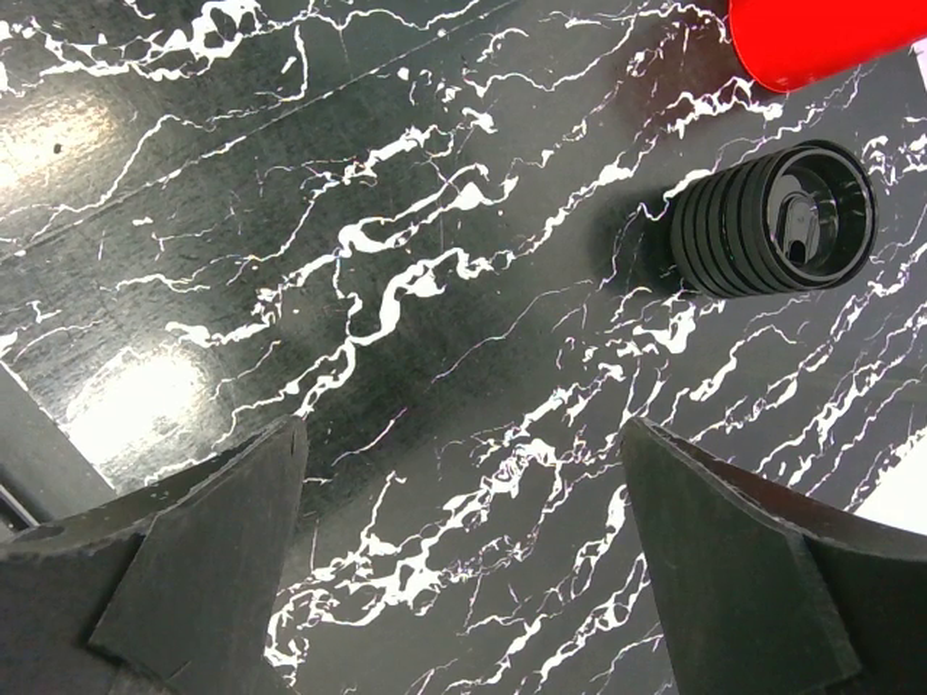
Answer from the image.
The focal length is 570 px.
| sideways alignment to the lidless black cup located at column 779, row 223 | Right 19.5 centimeters |
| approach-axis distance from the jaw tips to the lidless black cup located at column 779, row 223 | 20.5 centimeters |
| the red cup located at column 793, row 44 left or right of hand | Right |
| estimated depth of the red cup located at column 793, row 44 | 39.3 centimeters |
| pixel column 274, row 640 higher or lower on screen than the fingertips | Lower |
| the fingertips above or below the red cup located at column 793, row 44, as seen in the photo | Below |
